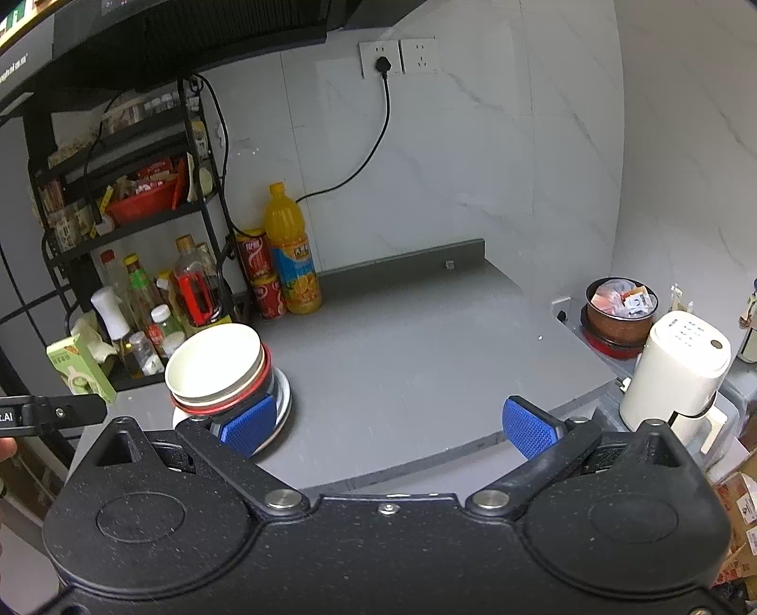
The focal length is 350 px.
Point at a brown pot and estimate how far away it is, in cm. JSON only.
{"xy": [629, 331], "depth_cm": 77.4}
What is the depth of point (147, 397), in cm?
55.1
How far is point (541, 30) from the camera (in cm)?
60.0
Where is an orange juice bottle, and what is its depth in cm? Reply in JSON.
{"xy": [285, 223], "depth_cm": 63.3}
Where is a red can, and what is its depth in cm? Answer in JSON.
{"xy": [269, 295], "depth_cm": 71.2}
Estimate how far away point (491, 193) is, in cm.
80.7
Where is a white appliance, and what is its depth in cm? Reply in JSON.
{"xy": [684, 362], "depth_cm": 46.8}
